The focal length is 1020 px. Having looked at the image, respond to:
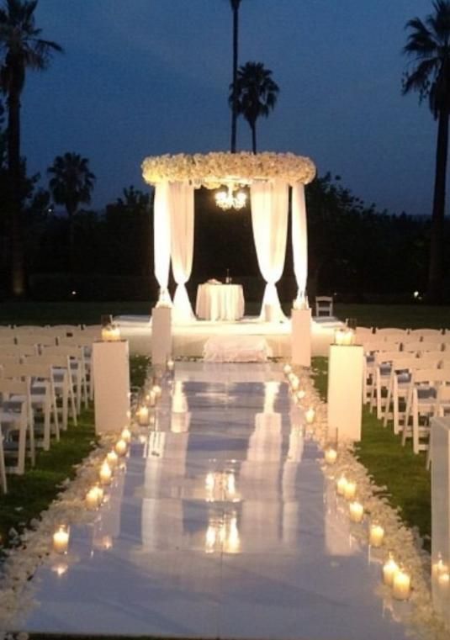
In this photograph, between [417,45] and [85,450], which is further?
[417,45]

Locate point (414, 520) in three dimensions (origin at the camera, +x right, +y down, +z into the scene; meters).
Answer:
(1.21, 1.29, 6.55)

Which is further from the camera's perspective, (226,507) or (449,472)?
(226,507)

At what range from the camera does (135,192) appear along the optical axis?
4191cm

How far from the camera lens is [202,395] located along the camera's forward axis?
12.1 meters

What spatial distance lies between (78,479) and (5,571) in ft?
7.43

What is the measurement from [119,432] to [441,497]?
17.3 ft

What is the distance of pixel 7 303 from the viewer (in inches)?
1276

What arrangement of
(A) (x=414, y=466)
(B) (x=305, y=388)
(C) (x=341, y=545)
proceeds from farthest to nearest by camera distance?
(B) (x=305, y=388) → (A) (x=414, y=466) → (C) (x=341, y=545)

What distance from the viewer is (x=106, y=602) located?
16.1 feet

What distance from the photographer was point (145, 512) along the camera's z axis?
6.55 m

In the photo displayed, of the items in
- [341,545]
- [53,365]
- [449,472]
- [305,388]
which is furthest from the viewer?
[305,388]

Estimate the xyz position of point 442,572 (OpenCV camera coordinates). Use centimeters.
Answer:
(99, 115, 466)

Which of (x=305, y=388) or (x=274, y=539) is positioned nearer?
(x=274, y=539)

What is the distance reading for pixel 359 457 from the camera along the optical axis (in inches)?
344

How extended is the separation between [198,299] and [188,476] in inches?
520

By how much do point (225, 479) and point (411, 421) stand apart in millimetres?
3374

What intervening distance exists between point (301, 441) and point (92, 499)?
2.92 m

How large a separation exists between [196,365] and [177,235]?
13.3 ft

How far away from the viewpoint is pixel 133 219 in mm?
38844

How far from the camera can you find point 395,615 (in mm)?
4750

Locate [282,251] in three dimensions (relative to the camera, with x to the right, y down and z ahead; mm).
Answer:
(1037, -1236, 18516)

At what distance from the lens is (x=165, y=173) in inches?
705
